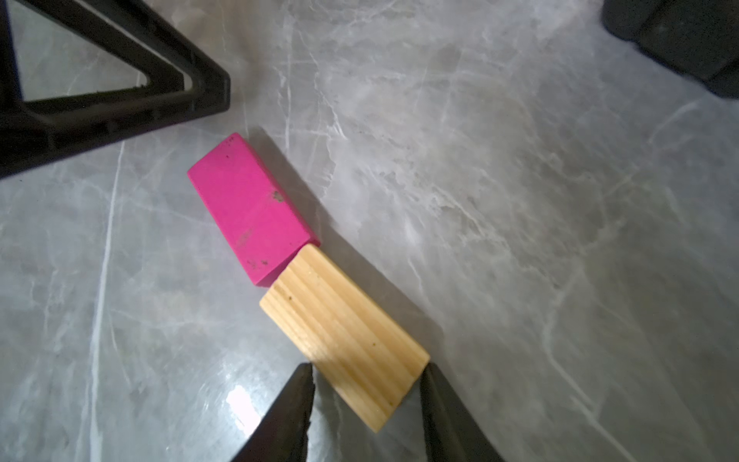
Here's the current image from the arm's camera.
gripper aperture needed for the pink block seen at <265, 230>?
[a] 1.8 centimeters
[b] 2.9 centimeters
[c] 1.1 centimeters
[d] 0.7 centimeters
[b]
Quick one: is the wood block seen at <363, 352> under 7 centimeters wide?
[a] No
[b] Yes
[b]
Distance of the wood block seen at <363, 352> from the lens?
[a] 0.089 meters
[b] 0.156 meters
[a]
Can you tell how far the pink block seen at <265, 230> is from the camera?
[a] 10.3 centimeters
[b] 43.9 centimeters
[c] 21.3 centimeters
[a]
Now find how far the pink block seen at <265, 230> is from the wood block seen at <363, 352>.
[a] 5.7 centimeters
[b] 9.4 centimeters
[a]
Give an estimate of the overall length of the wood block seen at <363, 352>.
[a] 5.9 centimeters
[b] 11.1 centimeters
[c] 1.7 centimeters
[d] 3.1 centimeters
[a]
